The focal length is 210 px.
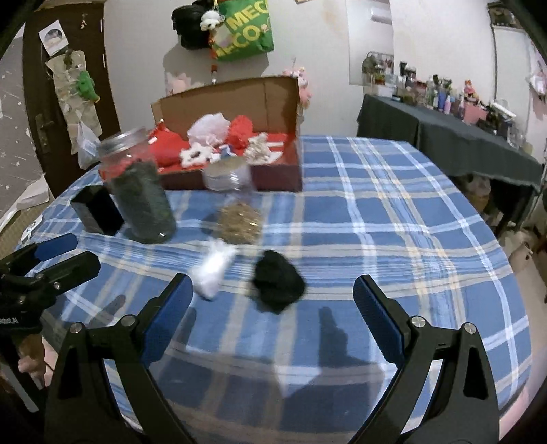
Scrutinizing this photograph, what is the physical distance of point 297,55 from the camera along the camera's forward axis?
962 mm

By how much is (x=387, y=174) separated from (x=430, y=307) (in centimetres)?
23.1

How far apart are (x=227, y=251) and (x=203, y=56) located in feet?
4.551

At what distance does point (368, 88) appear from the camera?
101.4cm

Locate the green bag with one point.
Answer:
(245,32)

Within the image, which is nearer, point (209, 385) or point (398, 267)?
point (209, 385)

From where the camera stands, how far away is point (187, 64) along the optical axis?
1024mm

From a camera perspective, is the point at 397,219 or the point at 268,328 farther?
the point at 397,219

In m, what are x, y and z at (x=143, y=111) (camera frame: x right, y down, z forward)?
(-0.979, -0.817, 1.248)

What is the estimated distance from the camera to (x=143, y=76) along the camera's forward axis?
3.491ft

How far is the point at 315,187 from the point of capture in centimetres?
27.9

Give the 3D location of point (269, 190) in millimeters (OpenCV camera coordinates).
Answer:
(-3, -36, 278)

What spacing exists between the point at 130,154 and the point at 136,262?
0.116 metres

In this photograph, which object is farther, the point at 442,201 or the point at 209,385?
the point at 442,201

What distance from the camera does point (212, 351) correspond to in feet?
0.406

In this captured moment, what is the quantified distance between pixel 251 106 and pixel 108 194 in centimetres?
36.0

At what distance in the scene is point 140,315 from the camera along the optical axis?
67mm

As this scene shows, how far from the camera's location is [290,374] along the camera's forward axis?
0.109 meters
